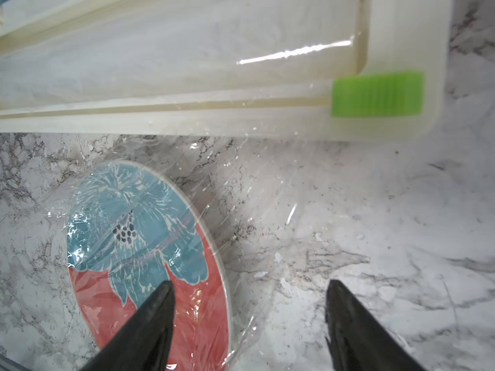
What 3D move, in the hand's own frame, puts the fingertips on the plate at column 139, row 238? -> Left: 10.3 centimetres, down: 7.1 centimetres, forward: 10.7 centimetres
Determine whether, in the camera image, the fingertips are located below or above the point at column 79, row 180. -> Below
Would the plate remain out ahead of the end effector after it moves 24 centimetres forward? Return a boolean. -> False
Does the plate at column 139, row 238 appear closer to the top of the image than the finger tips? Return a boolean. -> True
